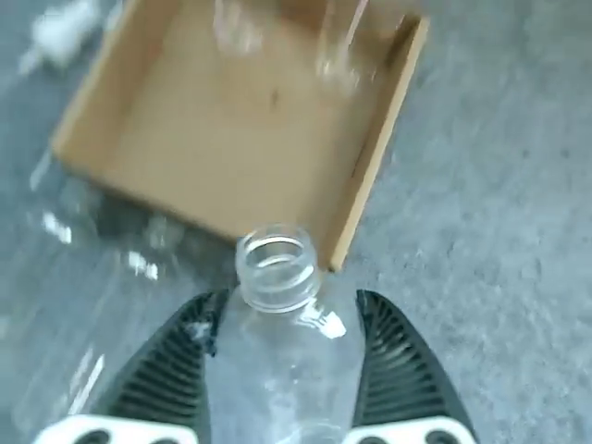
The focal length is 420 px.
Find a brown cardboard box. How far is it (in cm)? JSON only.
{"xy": [233, 143], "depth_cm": 25.4}
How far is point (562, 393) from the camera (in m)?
0.241
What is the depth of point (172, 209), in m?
0.211
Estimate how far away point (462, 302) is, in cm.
24.8
